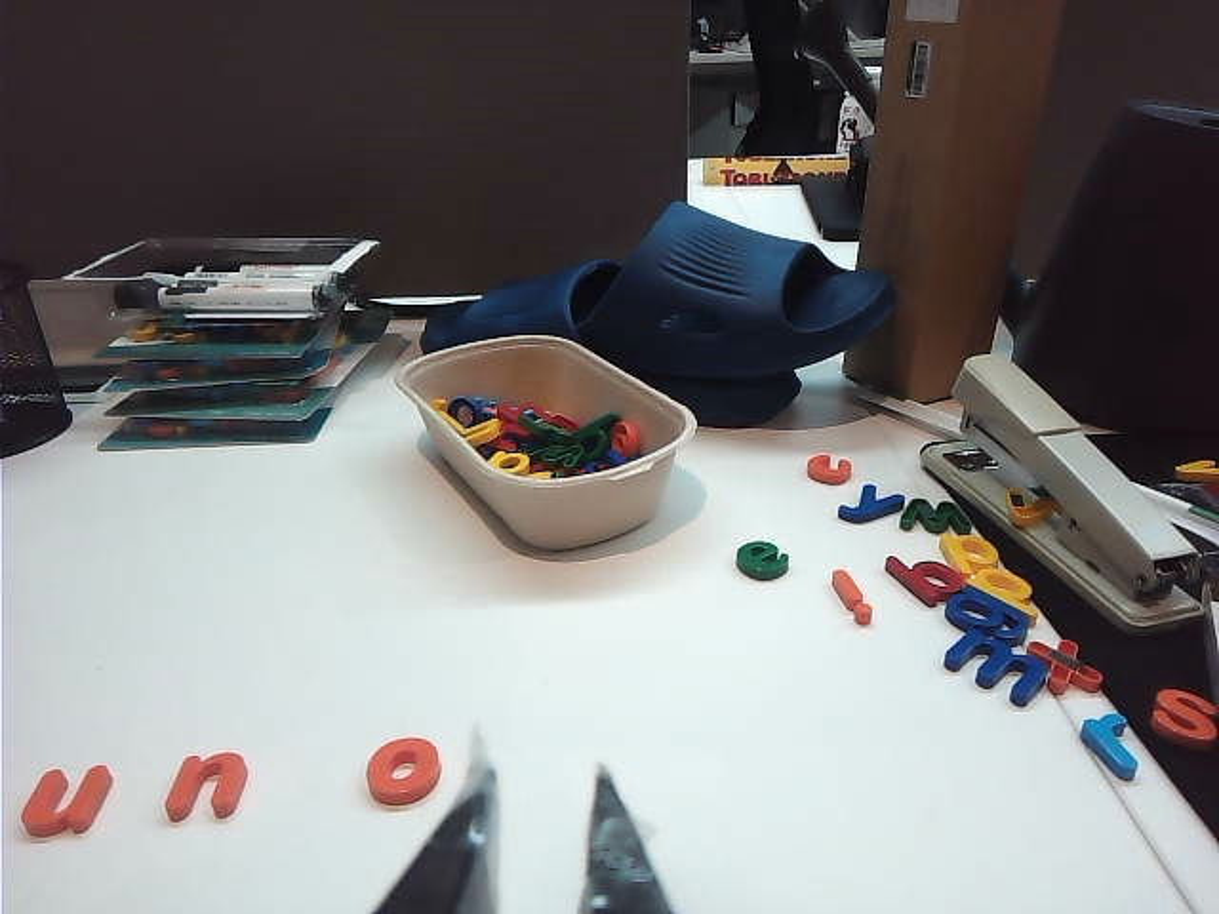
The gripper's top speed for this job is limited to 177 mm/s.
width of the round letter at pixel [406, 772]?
26 millimetres

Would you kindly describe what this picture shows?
A gripper points at a white table with colourful plastic letters, a beige tub holding more letters, blue slide sandals, a stapler and some markers.

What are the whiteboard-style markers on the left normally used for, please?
Writing or drawing

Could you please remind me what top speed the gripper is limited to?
177 mm/s

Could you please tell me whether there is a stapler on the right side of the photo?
Yes, there is a stapler on the right side.

